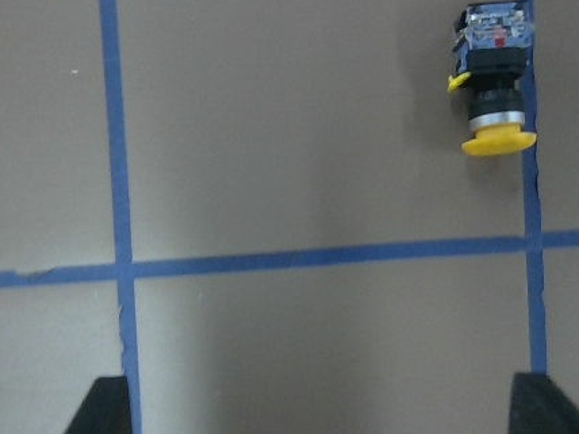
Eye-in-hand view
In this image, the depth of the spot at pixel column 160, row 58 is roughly 14.0 in.
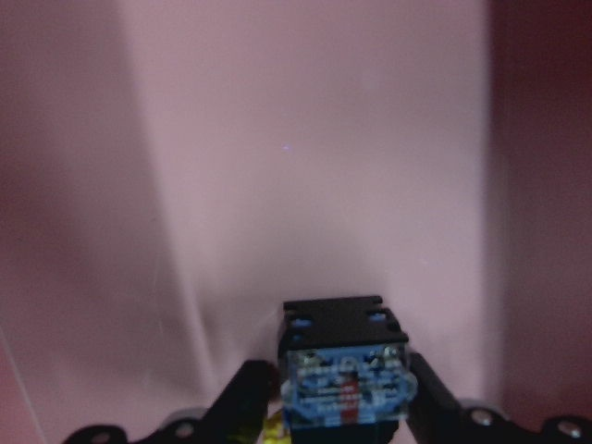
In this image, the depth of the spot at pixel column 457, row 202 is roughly 5.2 in.
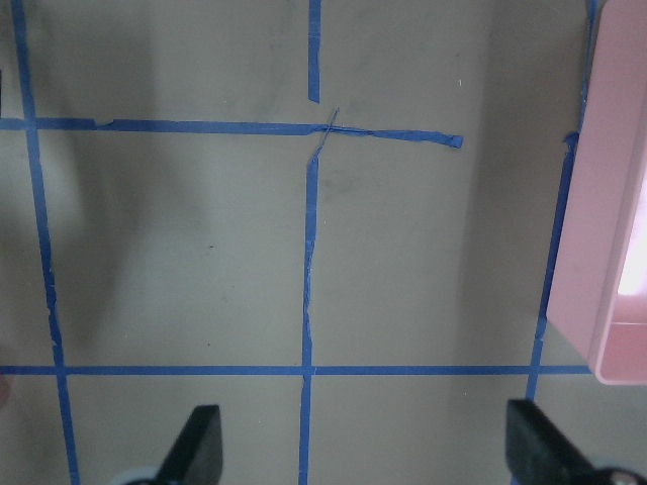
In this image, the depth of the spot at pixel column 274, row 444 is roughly 19.7 in.
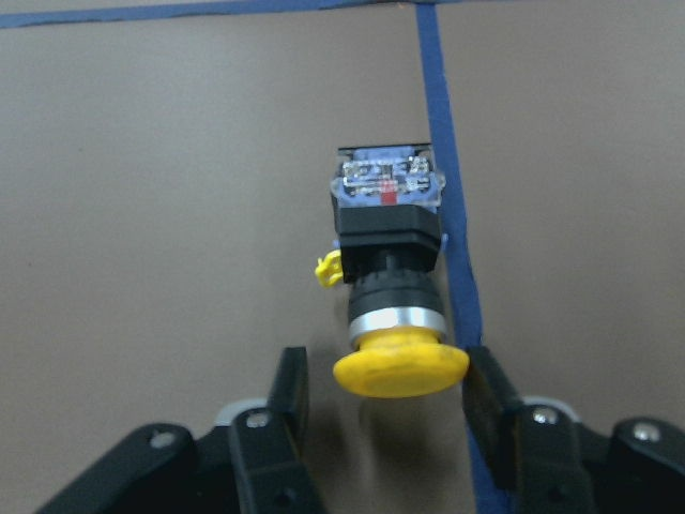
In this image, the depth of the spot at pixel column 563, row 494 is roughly 3.2 in.
